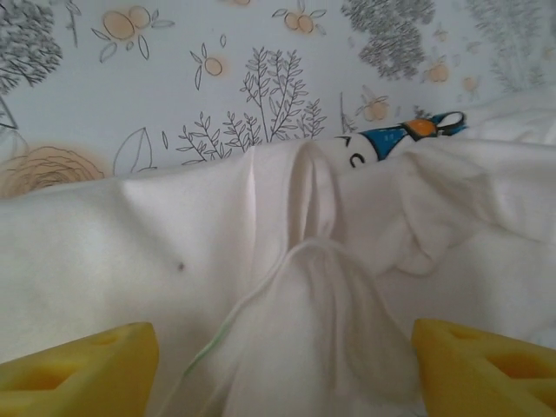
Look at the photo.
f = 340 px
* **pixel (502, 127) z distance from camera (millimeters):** 196
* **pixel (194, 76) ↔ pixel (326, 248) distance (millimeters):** 104
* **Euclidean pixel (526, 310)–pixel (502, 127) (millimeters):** 120
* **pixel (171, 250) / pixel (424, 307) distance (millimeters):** 131
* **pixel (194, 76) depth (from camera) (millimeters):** 154
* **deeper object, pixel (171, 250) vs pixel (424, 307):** pixel (424, 307)
